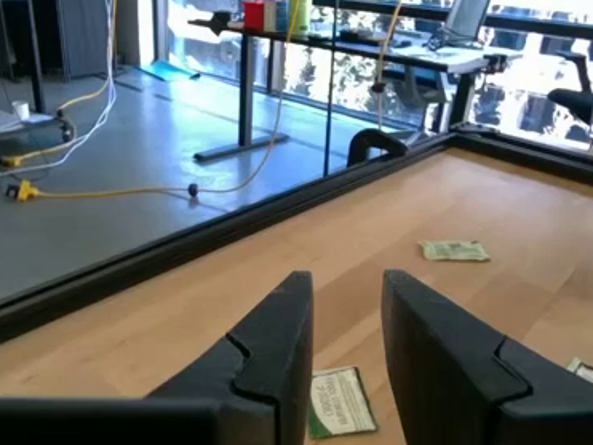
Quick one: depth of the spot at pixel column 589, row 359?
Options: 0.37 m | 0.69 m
0.37 m
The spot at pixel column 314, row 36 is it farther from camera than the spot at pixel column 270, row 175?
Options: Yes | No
No
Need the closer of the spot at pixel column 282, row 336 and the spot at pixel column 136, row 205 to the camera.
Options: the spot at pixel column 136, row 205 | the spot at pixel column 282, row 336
the spot at pixel column 282, row 336
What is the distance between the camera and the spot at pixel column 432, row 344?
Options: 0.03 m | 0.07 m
0.07 m
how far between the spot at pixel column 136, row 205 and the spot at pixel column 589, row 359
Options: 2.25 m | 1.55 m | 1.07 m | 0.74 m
2.25 m
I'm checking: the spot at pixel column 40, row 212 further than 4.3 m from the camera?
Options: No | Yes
No
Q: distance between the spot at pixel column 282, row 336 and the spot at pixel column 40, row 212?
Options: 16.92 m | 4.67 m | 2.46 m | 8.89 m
2.46 m
